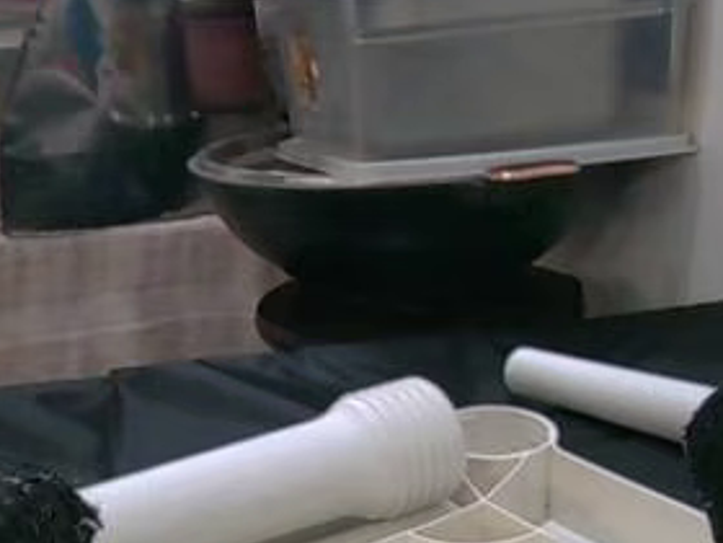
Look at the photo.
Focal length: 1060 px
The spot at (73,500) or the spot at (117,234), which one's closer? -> The spot at (73,500).
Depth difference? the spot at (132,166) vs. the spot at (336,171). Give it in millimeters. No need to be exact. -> 337 mm.
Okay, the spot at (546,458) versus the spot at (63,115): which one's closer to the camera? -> The spot at (546,458).
